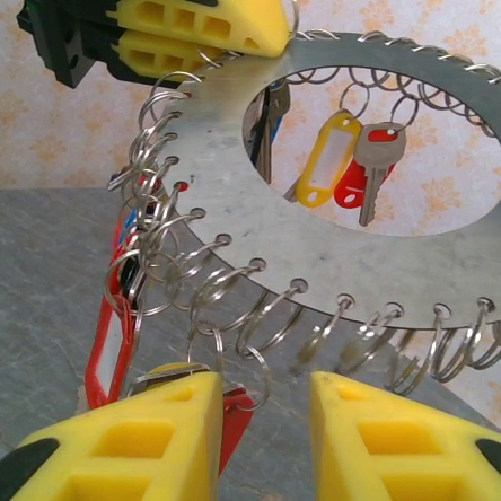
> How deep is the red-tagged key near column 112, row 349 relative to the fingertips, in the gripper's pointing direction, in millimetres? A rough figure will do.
38
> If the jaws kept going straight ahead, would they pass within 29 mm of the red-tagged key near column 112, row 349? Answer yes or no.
no
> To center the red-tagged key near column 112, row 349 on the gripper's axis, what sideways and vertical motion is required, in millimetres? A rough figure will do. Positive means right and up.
(-49, -22)
